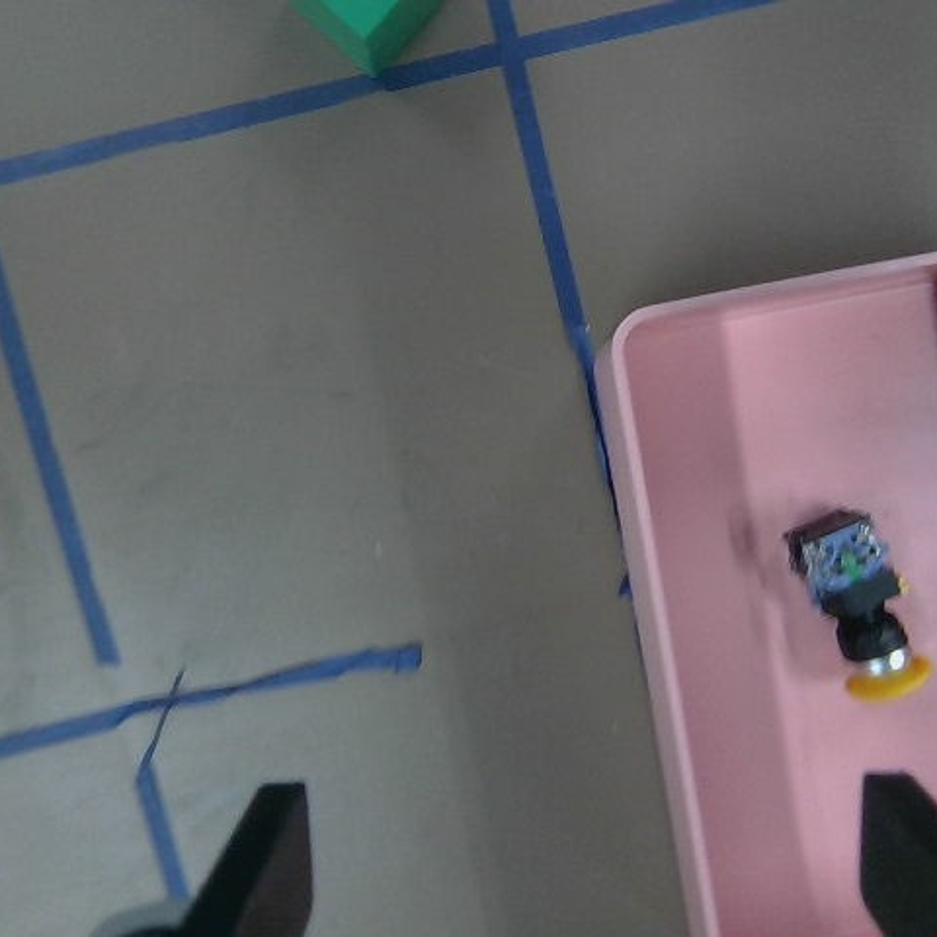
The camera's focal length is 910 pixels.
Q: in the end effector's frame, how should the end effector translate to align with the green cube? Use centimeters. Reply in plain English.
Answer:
Pointing the fingers straight at the green cube calls for a shift of 6.5 cm left and 20.2 cm up.
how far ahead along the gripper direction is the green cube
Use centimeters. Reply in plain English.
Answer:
Only counting the approach direction, the green cube is forward of the fingertip plane by 19.5 cm.
